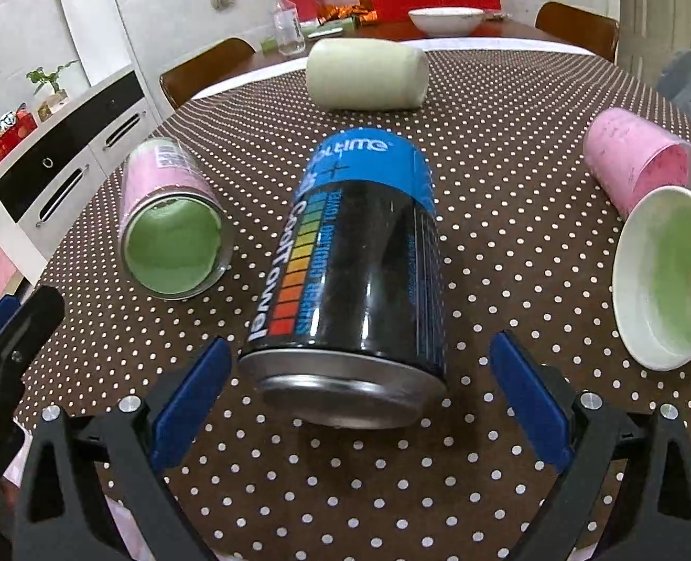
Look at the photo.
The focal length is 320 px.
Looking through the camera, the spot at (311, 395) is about 0.077 m away.
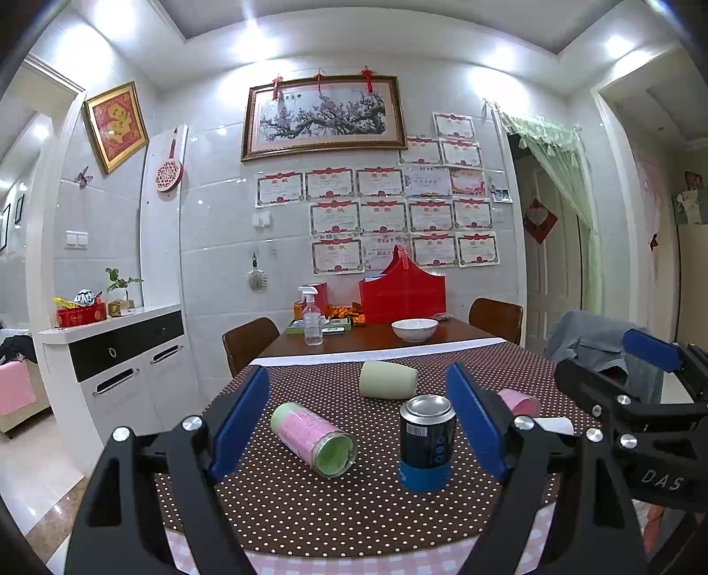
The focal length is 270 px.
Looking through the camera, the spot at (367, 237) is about 1.435 m away.
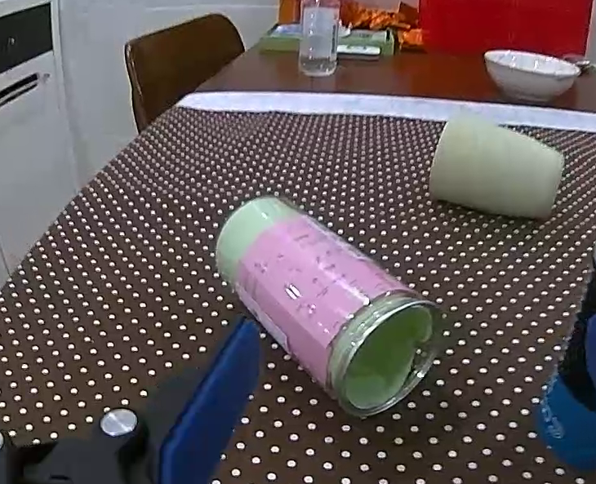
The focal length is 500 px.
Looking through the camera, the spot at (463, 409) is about 0.243 m away.
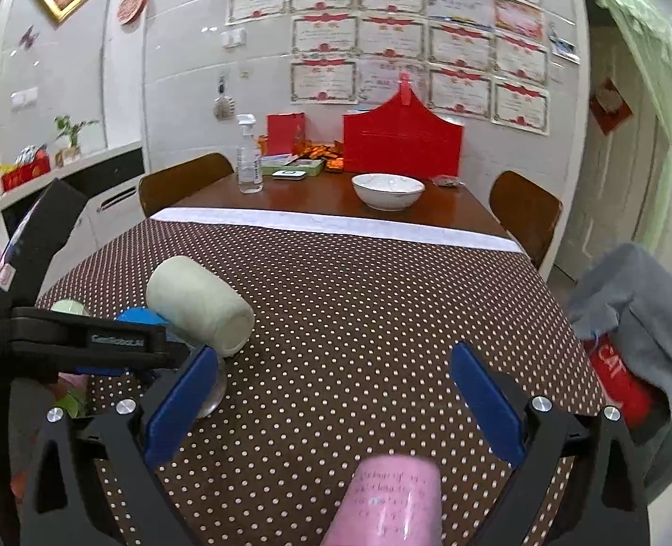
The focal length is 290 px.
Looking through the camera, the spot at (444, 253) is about 0.467 m away.
